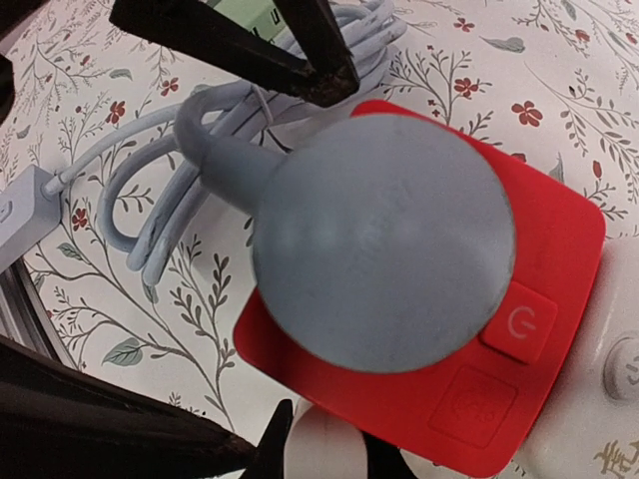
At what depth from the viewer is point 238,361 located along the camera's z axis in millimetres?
148

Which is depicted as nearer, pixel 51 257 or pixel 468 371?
pixel 468 371

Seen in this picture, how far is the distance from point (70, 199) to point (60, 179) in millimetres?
16

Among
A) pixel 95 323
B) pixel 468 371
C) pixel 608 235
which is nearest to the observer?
pixel 468 371

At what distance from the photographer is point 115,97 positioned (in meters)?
0.200

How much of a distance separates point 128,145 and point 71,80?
12.9cm

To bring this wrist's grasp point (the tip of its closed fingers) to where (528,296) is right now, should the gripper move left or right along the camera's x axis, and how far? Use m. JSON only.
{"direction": "right", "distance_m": 0.034}

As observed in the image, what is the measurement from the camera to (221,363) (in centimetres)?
14.9

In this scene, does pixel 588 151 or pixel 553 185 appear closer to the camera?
pixel 553 185

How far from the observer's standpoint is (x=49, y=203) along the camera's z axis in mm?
178

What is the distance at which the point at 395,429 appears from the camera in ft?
0.167

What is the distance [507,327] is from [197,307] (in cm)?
14.2

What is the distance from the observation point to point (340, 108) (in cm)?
16.4

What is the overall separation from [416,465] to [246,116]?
0.581 feet

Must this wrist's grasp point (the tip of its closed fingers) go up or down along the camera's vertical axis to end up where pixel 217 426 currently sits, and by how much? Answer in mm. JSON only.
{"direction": "up", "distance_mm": 18}

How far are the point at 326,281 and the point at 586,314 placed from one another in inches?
2.07

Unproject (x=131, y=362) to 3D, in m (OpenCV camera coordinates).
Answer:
(-0.103, 0.068, 0.157)

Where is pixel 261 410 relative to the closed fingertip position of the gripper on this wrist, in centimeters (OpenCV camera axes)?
(-2.9, 2.7, 4.8)

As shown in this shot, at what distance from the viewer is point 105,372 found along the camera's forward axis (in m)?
0.159

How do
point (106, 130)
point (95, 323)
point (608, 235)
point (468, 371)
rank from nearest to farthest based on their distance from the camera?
1. point (468, 371)
2. point (608, 235)
3. point (95, 323)
4. point (106, 130)

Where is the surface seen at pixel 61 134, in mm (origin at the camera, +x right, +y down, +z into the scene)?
(-204, -82, 206)

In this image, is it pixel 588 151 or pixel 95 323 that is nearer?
pixel 588 151

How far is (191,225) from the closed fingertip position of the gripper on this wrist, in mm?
116

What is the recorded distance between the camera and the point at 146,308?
16.1 cm

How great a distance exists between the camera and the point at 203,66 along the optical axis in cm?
18.9

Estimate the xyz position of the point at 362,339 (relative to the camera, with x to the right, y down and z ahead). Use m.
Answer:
(0.005, 0.012, 0.039)

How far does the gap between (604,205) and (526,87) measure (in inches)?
2.96
